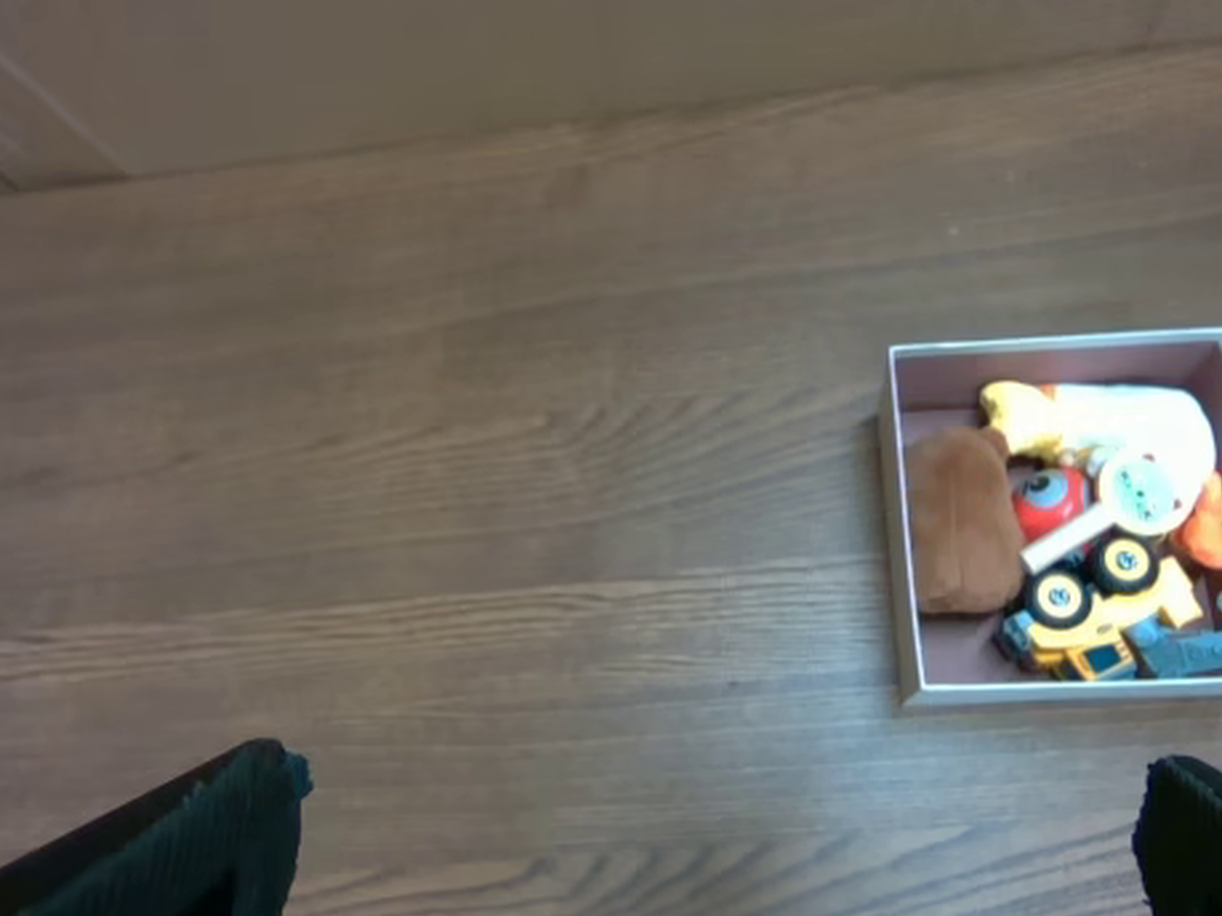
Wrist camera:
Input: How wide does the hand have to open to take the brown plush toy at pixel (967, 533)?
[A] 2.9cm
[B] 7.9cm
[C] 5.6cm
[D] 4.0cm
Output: [C] 5.6cm
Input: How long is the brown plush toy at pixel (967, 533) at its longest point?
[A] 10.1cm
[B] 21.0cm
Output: [A] 10.1cm
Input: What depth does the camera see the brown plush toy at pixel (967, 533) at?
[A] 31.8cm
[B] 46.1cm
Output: [B] 46.1cm
